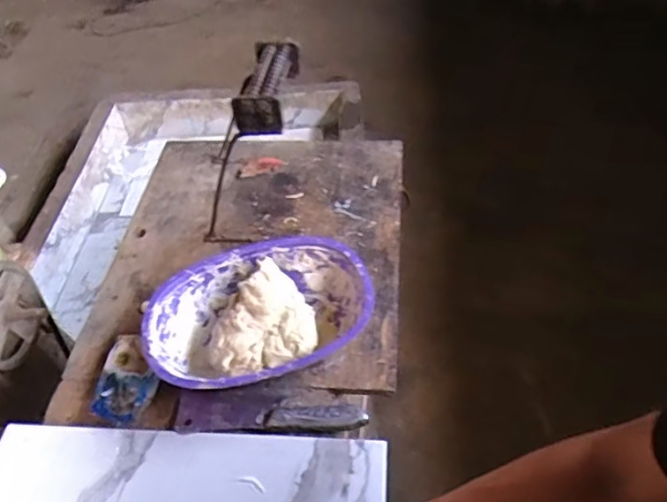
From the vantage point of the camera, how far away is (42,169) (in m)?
2.604

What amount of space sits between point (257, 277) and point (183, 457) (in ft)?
0.799

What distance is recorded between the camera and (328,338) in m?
0.820

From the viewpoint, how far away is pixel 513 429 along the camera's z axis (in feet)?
5.510

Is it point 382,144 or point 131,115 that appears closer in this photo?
point 382,144

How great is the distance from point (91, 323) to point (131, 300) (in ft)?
0.225

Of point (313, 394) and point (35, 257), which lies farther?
point (35, 257)

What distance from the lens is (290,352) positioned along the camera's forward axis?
2.450 ft

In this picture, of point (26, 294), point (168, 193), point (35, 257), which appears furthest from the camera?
point (35, 257)

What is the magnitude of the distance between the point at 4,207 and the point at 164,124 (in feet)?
2.503

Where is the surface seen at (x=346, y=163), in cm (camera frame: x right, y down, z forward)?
(2.4, -16.5, 108.3)

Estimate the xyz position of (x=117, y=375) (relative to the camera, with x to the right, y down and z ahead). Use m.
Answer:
(-0.292, 0.168, 0.779)

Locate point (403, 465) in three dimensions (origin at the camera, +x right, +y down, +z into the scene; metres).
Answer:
(0.196, 0.599, 1.612)

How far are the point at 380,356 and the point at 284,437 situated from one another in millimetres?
175

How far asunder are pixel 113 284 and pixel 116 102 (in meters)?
1.749

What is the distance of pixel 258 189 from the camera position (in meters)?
1.052

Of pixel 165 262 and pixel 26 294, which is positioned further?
pixel 26 294

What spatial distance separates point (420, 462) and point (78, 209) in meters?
1.535

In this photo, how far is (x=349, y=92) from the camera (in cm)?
238.6

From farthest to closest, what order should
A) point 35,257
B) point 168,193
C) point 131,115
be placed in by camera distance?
point 131,115, point 35,257, point 168,193

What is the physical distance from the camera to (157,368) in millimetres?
728

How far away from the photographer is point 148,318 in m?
0.791

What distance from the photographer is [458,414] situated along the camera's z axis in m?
1.635
